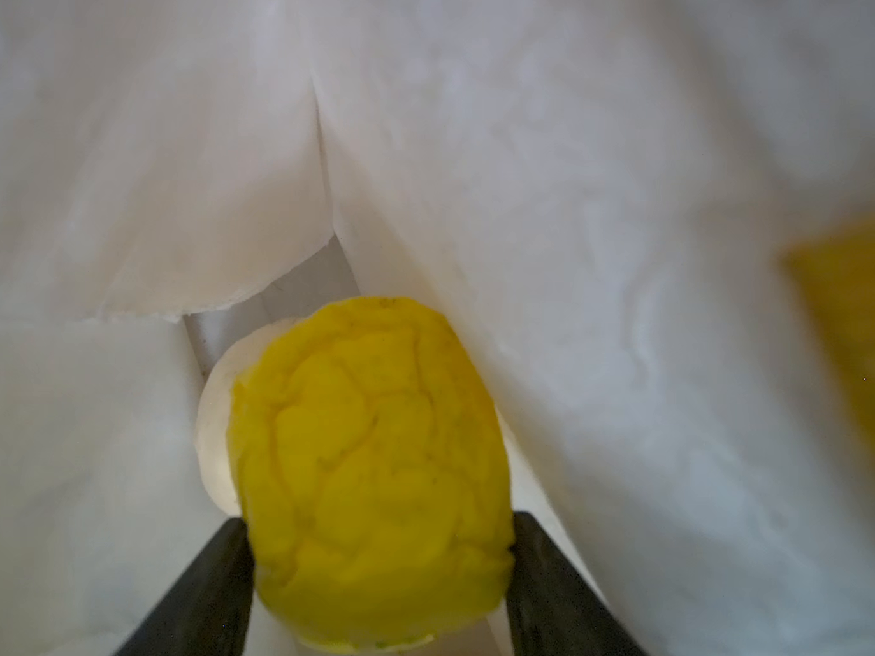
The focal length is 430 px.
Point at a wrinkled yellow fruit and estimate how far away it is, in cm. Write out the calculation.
Position in the image: (365, 442)
Opposite edges: (240, 502), (503, 446)
Span in the image = √((503 - 240)² + (502 - 446)²) = 269 px
Physical span ≈ 5.0 cm
Depth = focal length × physical span / span in the image = 430 × 5.0 / 269 = 8.0 cm
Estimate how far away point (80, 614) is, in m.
0.122
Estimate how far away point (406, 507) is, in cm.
7.2
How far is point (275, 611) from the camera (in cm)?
7.3
